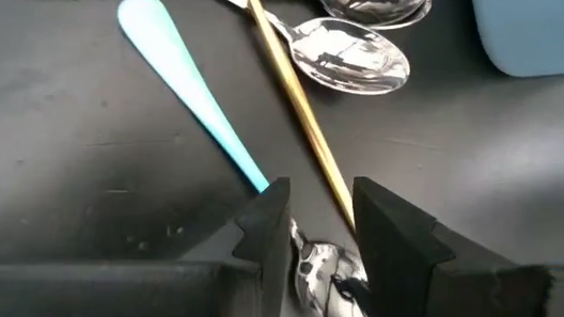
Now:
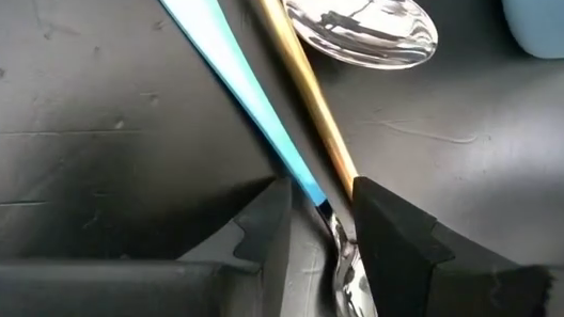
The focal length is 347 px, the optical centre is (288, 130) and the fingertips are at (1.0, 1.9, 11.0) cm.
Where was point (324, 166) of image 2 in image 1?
[316, 172]
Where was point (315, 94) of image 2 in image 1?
[307, 114]
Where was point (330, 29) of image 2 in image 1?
[324, 65]
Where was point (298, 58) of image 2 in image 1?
[294, 87]
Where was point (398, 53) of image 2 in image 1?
[376, 82]
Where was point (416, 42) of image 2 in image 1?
[391, 72]
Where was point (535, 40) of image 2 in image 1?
[510, 62]
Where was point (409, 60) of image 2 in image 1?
[386, 86]
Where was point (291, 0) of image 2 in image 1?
[296, 47]
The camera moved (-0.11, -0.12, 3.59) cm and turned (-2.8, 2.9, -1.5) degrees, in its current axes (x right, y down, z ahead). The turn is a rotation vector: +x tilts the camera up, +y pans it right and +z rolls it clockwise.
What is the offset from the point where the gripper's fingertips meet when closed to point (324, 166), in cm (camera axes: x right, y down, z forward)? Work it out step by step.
Match in image 1: (316, 172)
Lens distortion: too large to triangulate
Estimated depth ≈ 11.5 cm
Right of the camera = (x - centre x) * depth / focal length = (324 - 288) * 11.5 / 347 = 1.2 cm
Down from the camera = (y - centre y) * depth / focal length = (166 - 130) * 11.5 / 347 = 1.2 cm
From the fingertips = (right, down, depth) - fingertips = (1.2, 1.2, 11.5) - (1.0, 1.9, 11.0) = (0.2, -0.7, 0.5) cm
Between the fingers? maybe
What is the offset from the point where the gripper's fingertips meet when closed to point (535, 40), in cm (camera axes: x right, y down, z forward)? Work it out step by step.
Match in image 1: (510, 62)
Lens distortion: small
Corrected for the turn = (510, 62) rotated by (2.8, -2.9, 1.5) degrees = (490, 52)
Parallax in x = 490 - 535 = -45 px
Pixels from centre = 490 - 288 = 202 px
Depth = (focal length * move right - pixels from centre * move ahead) / parallax = (347 * (-0.11) - 202 * 3.59) / (-45) = (-38.17 - 725.18) / (-45) = -763.35 / (-45) = 17.0 cm
Right of the camera ≈ 12.3 cm
Down from the camera ≈ -4.5 cm
From the fingertips = (right, down, depth) - fingertips = (12.3, -4.5, 17.0) - (1.0, 1.9, 11.0) = (11.3, -6.4, 6.0) cm
Between the fingers? no
